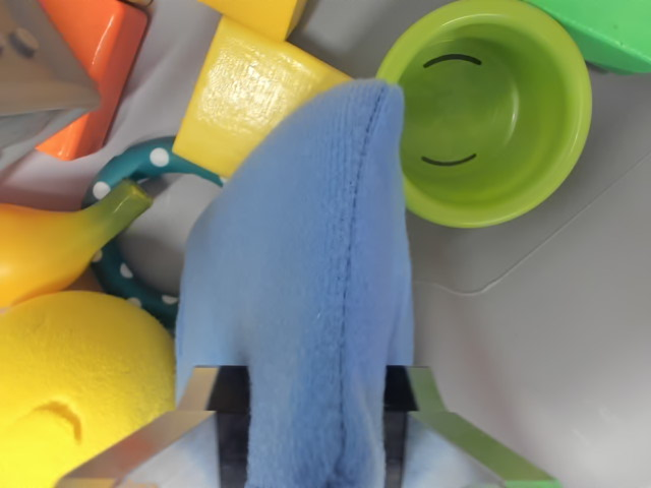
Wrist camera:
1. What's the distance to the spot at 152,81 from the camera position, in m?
Estimated at 0.156m.
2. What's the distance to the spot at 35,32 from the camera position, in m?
Estimated at 0.121m.
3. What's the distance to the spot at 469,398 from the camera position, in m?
Estimated at 0.133m.
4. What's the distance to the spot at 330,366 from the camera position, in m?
Estimated at 0.088m.
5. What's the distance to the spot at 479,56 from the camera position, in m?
Estimated at 0.149m.
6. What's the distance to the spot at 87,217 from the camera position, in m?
Estimated at 0.148m.
